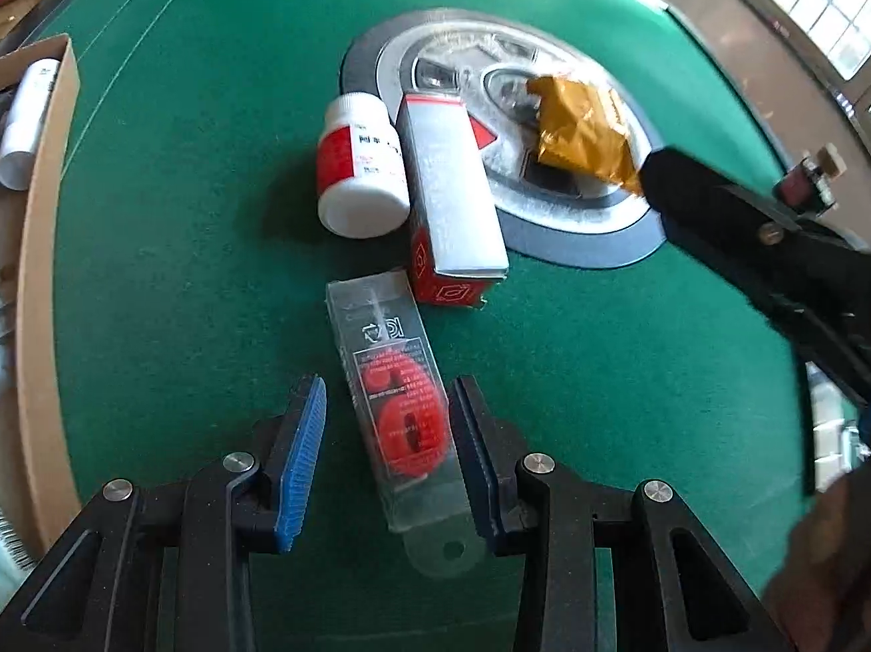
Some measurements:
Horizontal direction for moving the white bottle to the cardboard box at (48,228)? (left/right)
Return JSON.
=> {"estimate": "left"}
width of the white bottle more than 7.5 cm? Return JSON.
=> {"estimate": false}
